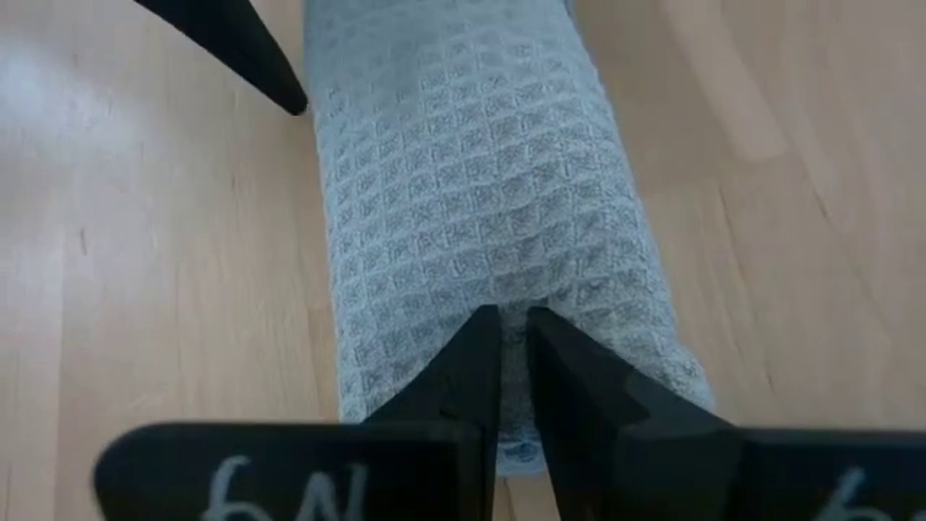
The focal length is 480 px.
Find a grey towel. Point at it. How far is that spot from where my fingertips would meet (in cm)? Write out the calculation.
Where the fingertips would meet: at (507, 343), depth: about 10.9 cm
Grey towel: at (483, 210), depth: about 12.3 cm
Ahead = object depth - fingertip depth = 12.3 - 10.9 = 1.4 cm
Right of the fingertips: about -0.5 cm
Down from the fingertips: about -3.2 cm
Straight-line distance = sqrt(ahead^2 + right^2 + down^2) = sqrt(1.4^2 + (-0.5)^2 + (-3.2)^2) = 3.5 cm
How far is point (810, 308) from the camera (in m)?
0.12
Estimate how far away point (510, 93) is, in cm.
12.9
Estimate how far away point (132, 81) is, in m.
0.19
